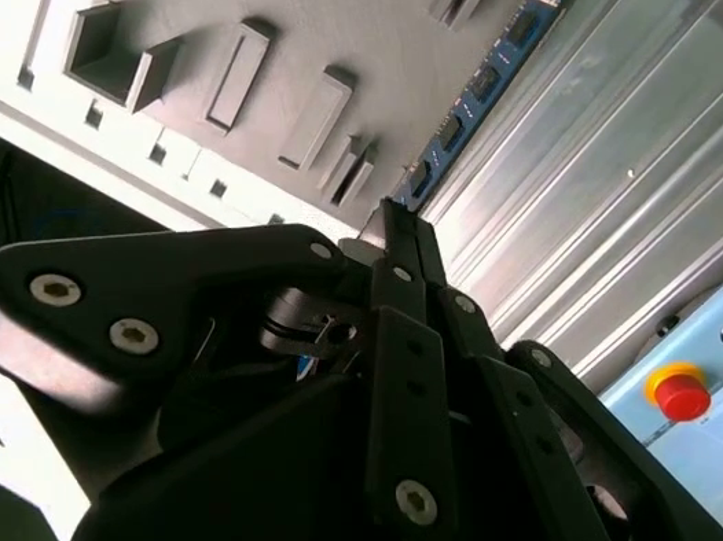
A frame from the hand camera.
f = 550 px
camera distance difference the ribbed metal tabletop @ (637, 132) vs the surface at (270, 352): 19.0cm
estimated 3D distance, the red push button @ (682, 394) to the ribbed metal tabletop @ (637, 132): 15.9cm
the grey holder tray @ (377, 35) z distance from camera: 27.7cm
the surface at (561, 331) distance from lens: 37.4cm
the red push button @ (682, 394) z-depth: 32.5cm
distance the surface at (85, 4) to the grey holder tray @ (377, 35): 15.2cm
